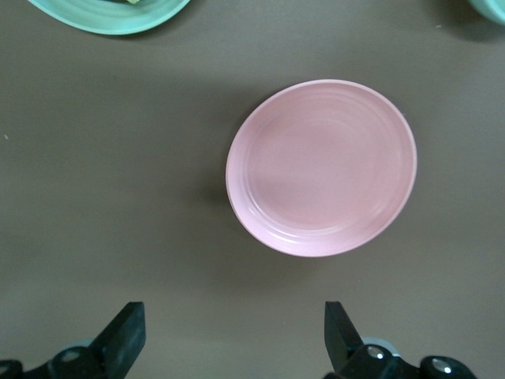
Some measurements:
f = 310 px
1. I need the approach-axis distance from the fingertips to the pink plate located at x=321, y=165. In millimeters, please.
182mm
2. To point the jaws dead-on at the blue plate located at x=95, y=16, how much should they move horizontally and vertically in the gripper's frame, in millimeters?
left by 130mm and up by 208mm
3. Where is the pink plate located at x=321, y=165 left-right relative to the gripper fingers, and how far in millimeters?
right by 84mm
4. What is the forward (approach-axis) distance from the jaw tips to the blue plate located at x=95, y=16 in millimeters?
122mm
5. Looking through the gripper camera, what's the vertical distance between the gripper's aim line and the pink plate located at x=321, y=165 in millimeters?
up by 77mm
